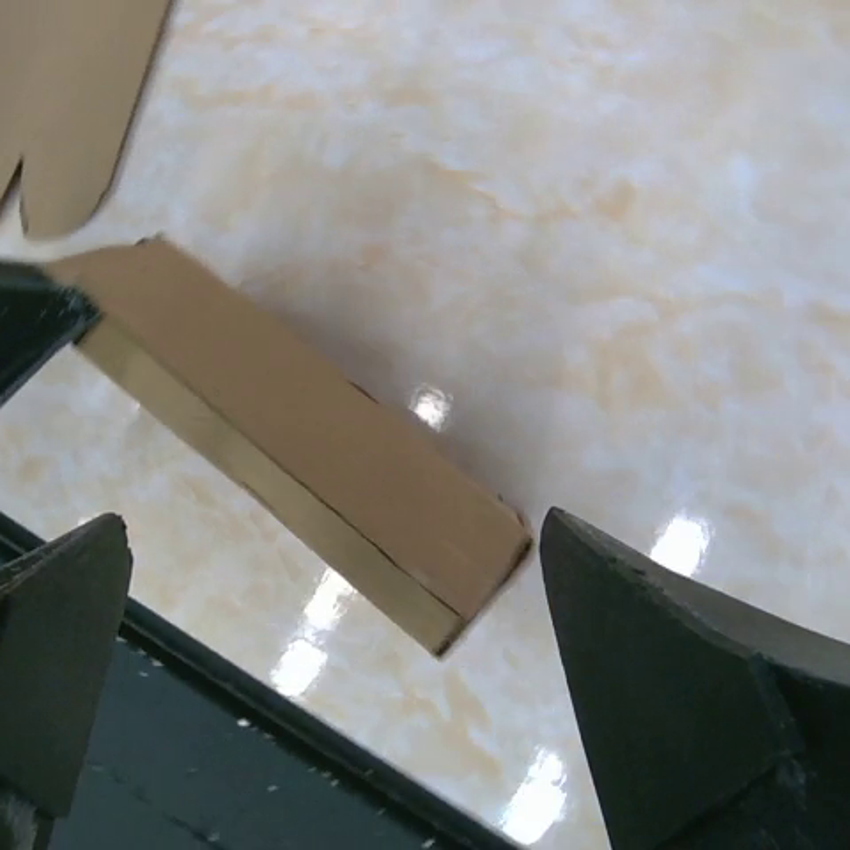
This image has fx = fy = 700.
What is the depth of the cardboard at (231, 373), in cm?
23.7
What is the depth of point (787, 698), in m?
0.07
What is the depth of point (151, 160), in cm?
36.2
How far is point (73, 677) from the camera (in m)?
0.11
